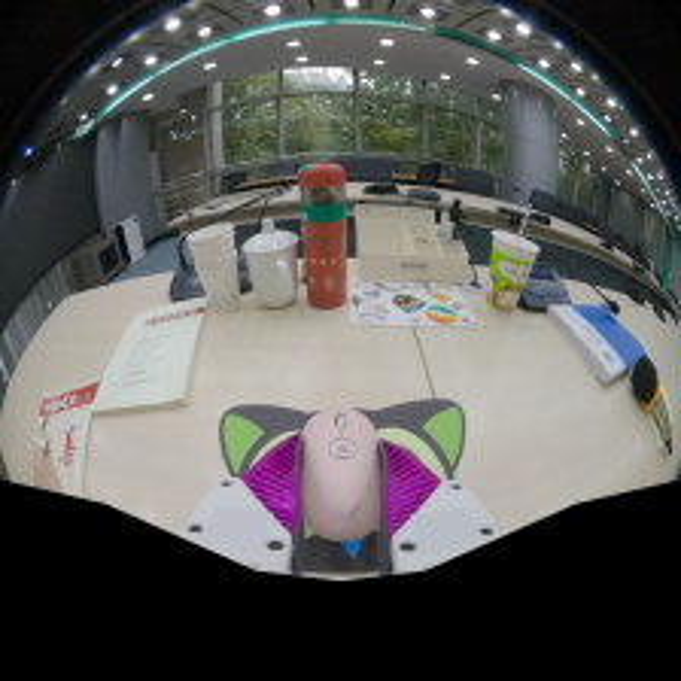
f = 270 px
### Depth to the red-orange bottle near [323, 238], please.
35 centimeters

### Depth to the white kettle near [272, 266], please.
37 centimeters

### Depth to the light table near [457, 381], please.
30 centimeters

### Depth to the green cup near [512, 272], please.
35 centimeters

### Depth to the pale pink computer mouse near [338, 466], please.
13 centimeters

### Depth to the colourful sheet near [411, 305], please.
43 centimeters

